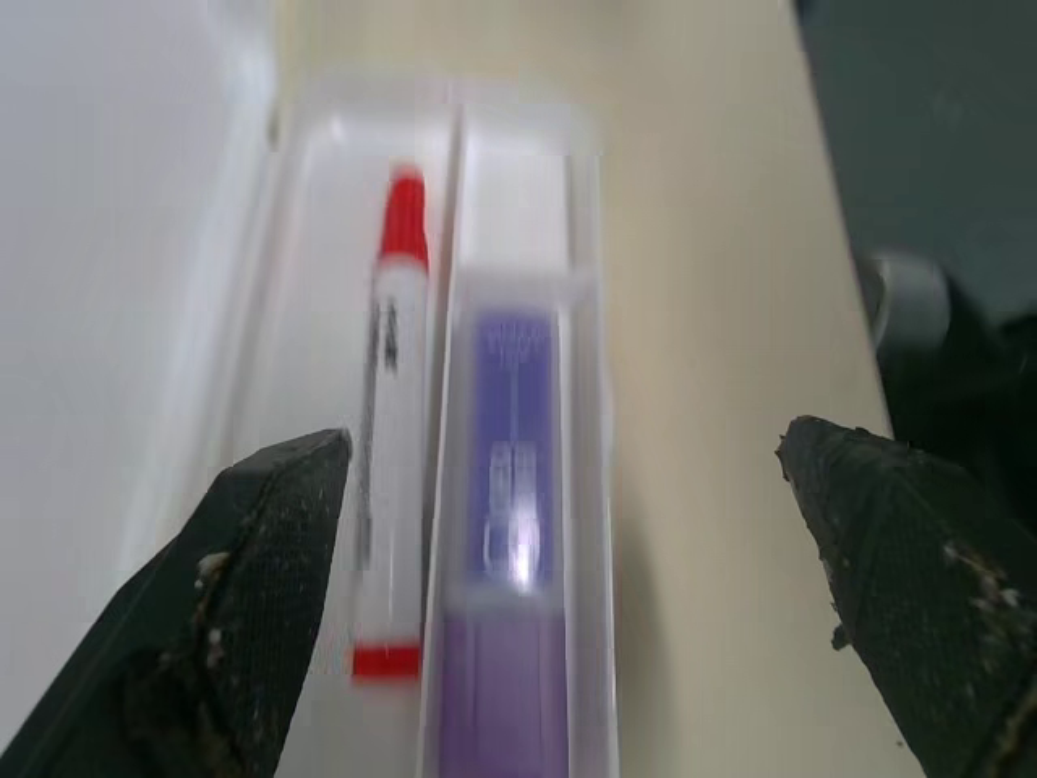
(1) How wide is the red marker from the gripper's point of view in m? Reply in plain English.
Solution: It measures about 0.015 m.
(2) For this image, determine the depth of the red marker. I need it in m. Reply in plain English.
Solution: Close to 0.152 m.
